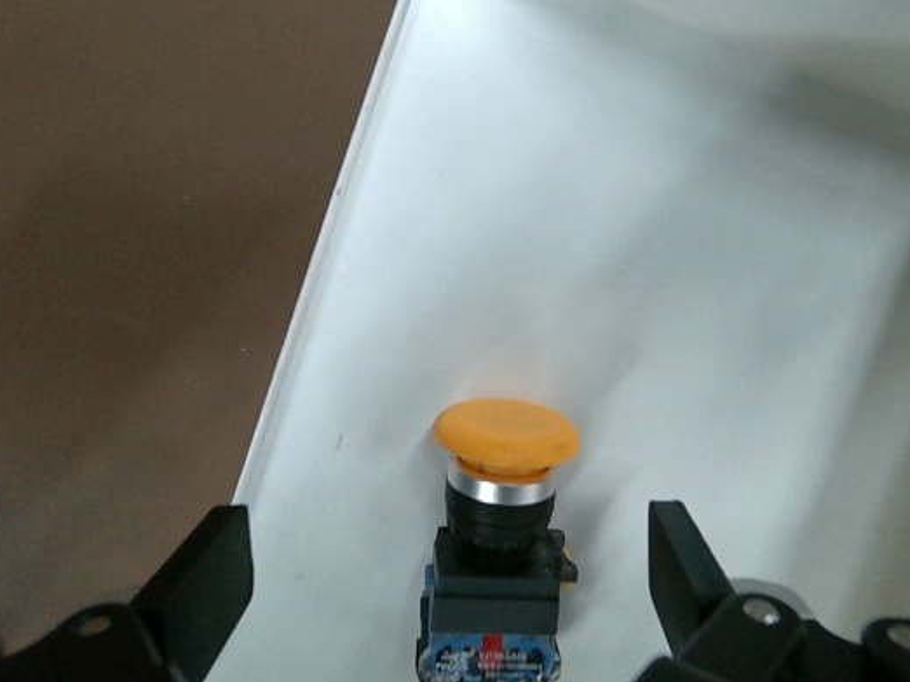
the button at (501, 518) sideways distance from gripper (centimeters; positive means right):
1.3
